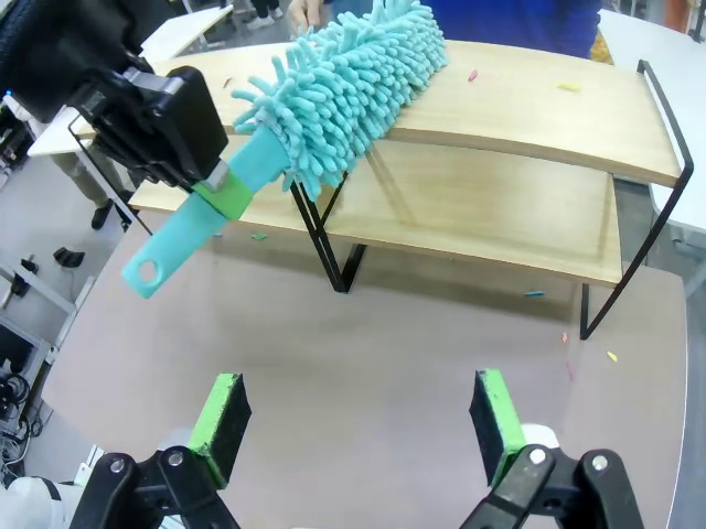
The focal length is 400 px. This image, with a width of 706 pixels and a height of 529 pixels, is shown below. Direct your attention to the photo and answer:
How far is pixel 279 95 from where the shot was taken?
0.26 metres

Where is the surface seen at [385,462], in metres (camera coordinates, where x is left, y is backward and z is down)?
(-0.044, -0.505, 0.264)

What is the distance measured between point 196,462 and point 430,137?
1.054 feet

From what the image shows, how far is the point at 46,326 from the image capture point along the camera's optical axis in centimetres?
195.7

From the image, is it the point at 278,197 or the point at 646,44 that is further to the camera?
the point at 646,44

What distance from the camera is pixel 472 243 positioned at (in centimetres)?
47.6

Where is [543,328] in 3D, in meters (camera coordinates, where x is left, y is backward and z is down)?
(-0.290, -0.558, 0.088)

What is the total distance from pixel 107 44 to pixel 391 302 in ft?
1.80

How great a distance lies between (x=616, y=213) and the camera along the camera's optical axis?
45.5 centimetres

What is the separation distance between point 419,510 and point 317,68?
1.711 feet

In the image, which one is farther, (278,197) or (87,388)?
(87,388)

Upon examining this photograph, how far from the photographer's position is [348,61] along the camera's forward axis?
0.928ft

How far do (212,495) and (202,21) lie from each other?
219.8 centimetres

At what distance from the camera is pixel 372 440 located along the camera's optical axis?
525 mm

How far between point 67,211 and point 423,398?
317.9cm

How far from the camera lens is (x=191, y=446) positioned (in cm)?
9.5

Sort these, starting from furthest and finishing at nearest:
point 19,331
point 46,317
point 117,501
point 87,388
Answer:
1. point 46,317
2. point 19,331
3. point 87,388
4. point 117,501

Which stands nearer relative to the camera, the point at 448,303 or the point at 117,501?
the point at 117,501

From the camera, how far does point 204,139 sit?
18.4cm

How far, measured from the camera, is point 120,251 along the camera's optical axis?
32.84 inches

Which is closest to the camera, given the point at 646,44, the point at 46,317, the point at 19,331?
the point at 646,44

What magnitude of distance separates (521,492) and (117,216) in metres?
2.81

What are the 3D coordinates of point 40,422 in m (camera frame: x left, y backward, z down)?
(1.736, -1.589, 0.838)
